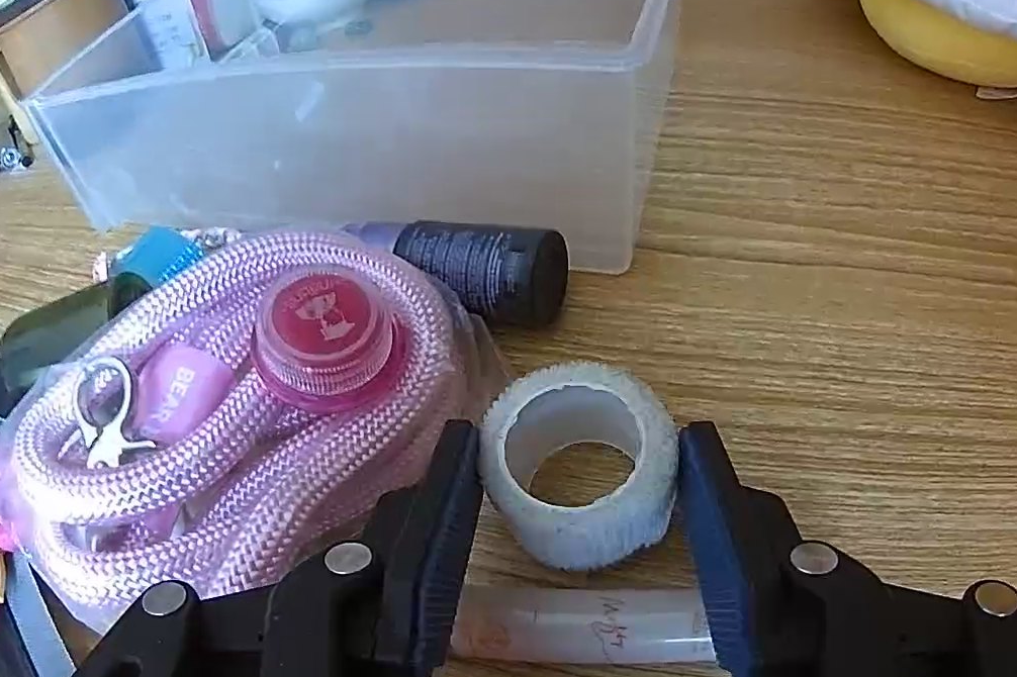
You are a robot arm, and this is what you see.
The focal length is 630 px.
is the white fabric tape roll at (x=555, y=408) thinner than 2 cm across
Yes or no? no
